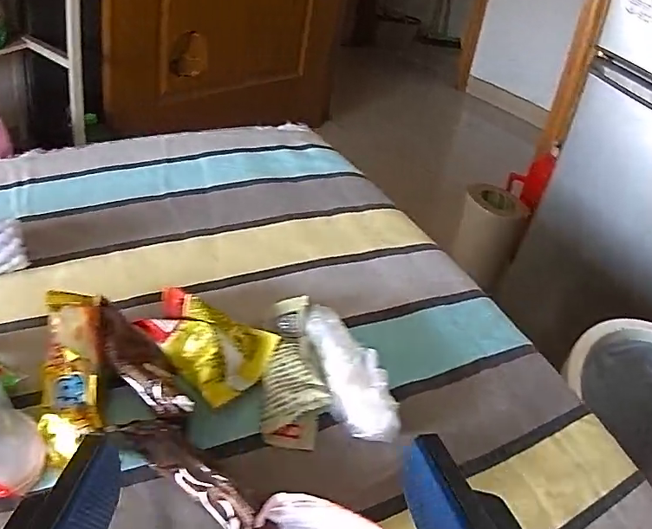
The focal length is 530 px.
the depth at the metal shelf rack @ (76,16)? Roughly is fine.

approximately 0.85 metres

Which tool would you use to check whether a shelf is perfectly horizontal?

A spirit level

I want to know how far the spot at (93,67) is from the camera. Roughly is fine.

approximately 1.10 metres

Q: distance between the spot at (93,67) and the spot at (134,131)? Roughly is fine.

approximately 0.20 metres

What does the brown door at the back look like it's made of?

Wood

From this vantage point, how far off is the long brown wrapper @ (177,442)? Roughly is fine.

approximately 0.19 metres

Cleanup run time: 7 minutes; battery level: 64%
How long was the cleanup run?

7 minutes

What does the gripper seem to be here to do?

Probably clearing up wrappers

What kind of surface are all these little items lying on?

They are lying on a table covered with a striped cloth in grey, blue, yellow and black.

